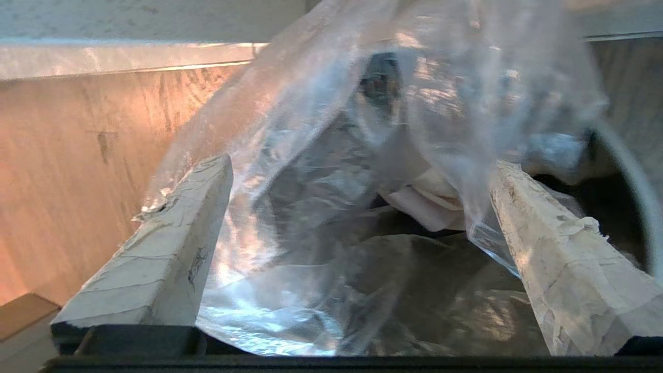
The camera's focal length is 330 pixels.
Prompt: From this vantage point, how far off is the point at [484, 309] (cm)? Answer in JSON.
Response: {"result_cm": 21.4}

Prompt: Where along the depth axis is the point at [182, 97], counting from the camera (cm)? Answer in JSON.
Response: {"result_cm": 63.7}

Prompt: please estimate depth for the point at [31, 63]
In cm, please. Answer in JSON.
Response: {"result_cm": 83.8}

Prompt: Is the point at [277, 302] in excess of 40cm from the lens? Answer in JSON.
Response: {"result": false}

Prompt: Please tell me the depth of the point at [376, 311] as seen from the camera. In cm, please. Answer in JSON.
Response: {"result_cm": 21.9}

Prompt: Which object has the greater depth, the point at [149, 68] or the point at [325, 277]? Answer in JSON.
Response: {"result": "point at [149, 68]"}

